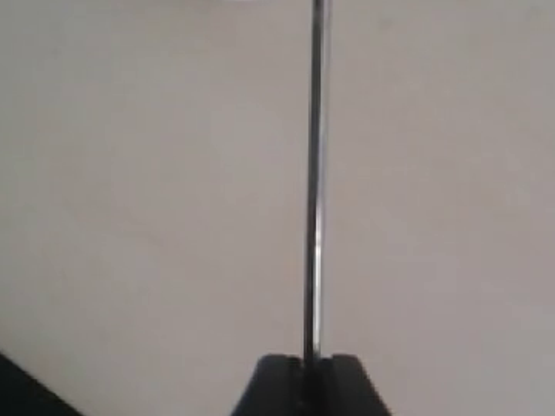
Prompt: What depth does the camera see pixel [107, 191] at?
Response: 31.2 cm

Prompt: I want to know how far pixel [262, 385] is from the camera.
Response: 10.4 cm

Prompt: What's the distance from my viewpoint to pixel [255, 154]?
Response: 30.9 cm

